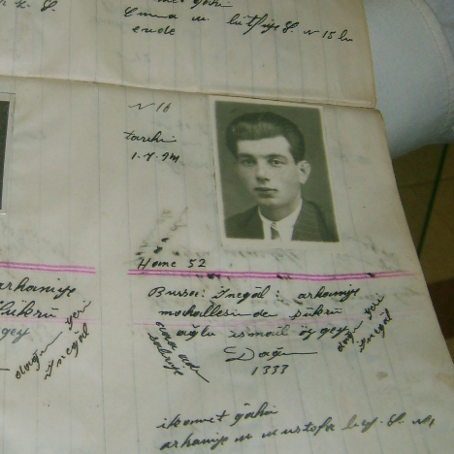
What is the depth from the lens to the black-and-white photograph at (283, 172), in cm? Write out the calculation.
Opposite edges: (277, 106), (277, 245)
Real span parallel to the image plane ≈ 4.6 cm
Span in the image = 245 - 106 = 139 px
Focal length ≈ 1000 px
Distance = focal length · real span / span in the image = 1000 · 4.6 / 139 = 33.1 cm
